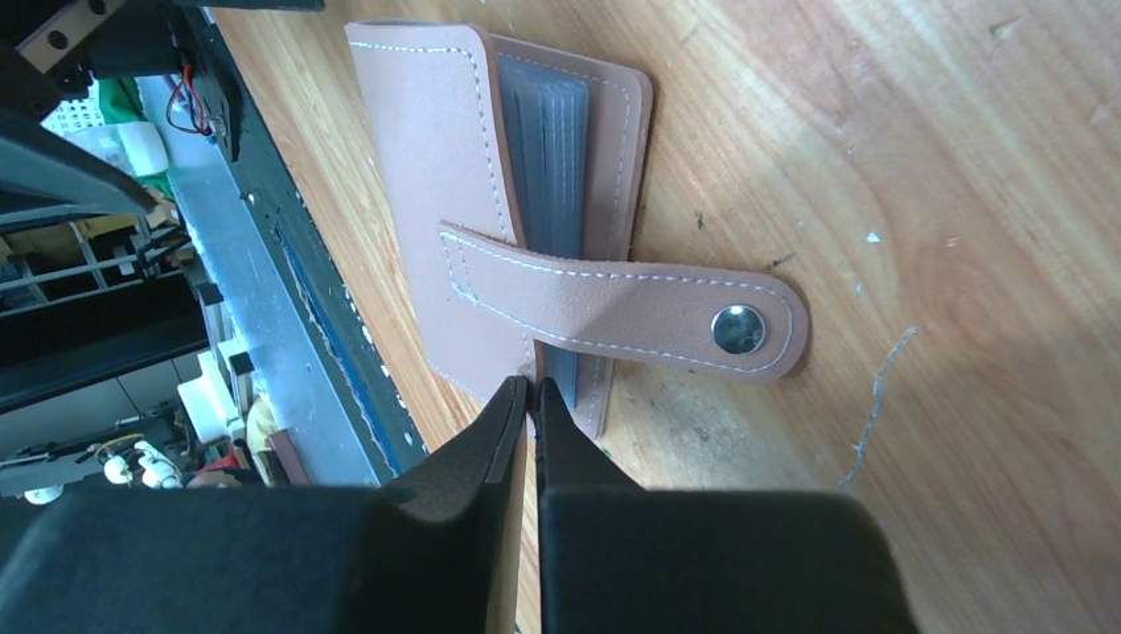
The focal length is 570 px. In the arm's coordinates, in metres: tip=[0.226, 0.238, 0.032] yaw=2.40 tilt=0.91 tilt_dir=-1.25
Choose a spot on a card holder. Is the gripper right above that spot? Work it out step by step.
Card holder: at (504, 297)
Where the gripper would land: (586, 362)
Error right in the picture: about 0.001 m
Error up in the picture: about 0.030 m
Picture right, in the arm's axes = (cos(yaw), sin(yaw)) = (cos(2.40), sin(2.40)) = (-0.737, 0.675)
Picture up, in the arm's axes = (-sin(yaw), cos(yaw)) = (-0.675, -0.737)
Move = error right * picture right + error up * picture up = 0.001 * (-0.737, 0.675) + 0.030 * (-0.675, -0.737) = (-0.021, -0.021) m
Goal = tip + move = (0.226, 0.238) + (-0.021, -0.021) = (0.205, 0.217) m
Length of the move = sqrt((-0.021)^2 + (-0.021)^2) = 0.030 m
Lined up (within 0.02 m)? 0.030 >= 0.02, so no
